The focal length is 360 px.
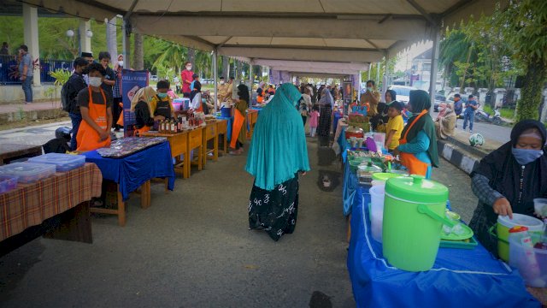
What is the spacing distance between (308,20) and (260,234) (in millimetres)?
4059

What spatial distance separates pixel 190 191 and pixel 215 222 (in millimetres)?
1411

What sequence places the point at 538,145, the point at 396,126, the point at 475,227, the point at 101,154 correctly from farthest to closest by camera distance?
the point at 396,126 → the point at 101,154 → the point at 475,227 → the point at 538,145

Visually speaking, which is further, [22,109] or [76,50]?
[76,50]

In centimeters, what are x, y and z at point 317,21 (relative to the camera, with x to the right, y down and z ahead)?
(79, -236, 640)

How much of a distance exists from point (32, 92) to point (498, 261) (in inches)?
703

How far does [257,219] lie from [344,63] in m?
10.5

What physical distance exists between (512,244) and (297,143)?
8.36 feet

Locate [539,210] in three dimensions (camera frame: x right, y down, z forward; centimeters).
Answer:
(145, 31, 195)

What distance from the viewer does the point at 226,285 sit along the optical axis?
318cm

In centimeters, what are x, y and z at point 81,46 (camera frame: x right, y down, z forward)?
(-993, -555, 1855)

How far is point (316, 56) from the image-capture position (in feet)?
34.9

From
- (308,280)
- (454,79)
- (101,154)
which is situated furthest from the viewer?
(454,79)

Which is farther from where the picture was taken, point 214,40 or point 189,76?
point 189,76

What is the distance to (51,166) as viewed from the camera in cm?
309

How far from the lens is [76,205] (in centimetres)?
370

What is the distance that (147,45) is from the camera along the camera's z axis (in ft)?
109

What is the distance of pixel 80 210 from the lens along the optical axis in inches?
149

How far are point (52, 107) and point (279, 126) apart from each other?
1303 centimetres

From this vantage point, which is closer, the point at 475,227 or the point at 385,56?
the point at 475,227

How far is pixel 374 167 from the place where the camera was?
3.54m

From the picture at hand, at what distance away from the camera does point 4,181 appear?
2.61m

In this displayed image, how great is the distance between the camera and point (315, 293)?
3111 mm
